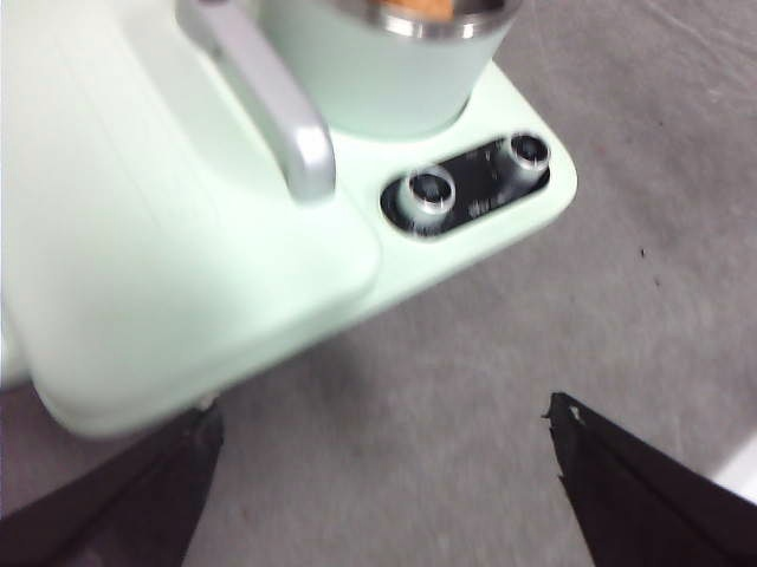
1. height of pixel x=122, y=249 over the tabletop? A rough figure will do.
About 0.09 m.
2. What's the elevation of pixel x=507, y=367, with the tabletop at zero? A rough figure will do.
About 0.00 m.
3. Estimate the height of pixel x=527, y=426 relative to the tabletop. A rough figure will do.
About 0.00 m.
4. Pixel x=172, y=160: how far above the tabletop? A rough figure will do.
About 0.09 m.
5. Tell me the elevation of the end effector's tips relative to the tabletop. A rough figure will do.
About 0.20 m.
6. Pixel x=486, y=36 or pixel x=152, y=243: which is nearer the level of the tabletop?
Pixel x=152, y=243.
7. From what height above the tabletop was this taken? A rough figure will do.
About 0.32 m.
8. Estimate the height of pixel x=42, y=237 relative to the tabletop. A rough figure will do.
About 0.09 m.
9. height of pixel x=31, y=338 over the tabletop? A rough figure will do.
About 0.08 m.
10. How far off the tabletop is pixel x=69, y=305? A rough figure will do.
About 0.09 m.
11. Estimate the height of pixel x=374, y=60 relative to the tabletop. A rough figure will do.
About 0.13 m.
